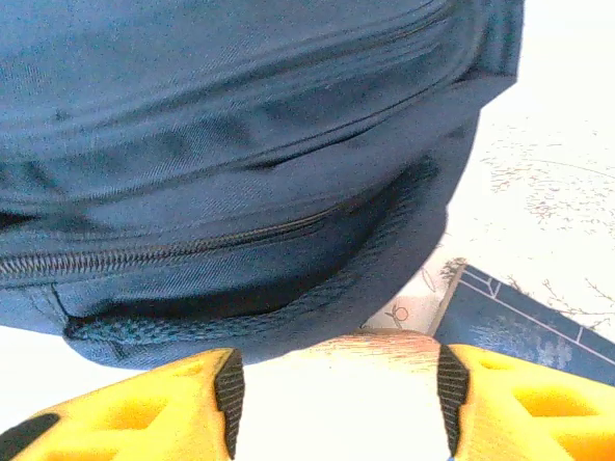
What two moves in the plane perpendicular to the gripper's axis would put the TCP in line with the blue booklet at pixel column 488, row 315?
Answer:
Right by 77 millimeters; down by 62 millimeters
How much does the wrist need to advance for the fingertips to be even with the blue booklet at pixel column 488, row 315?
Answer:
93 millimeters
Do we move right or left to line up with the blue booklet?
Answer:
Right
